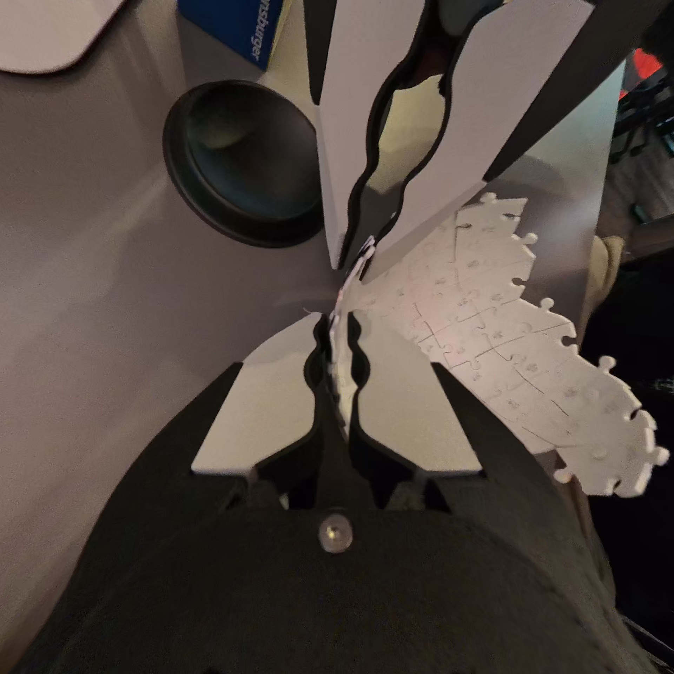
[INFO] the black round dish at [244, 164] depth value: 141 millimetres
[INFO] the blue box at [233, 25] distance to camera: 145 millimetres
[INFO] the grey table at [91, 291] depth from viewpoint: 122 millimetres
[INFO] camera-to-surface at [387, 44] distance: 83 millimetres
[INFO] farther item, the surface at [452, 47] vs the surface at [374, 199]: the surface at [374, 199]
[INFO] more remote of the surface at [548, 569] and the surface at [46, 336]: the surface at [46, 336]
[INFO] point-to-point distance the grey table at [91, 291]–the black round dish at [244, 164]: 91 millimetres
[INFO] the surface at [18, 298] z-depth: 112 millimetres
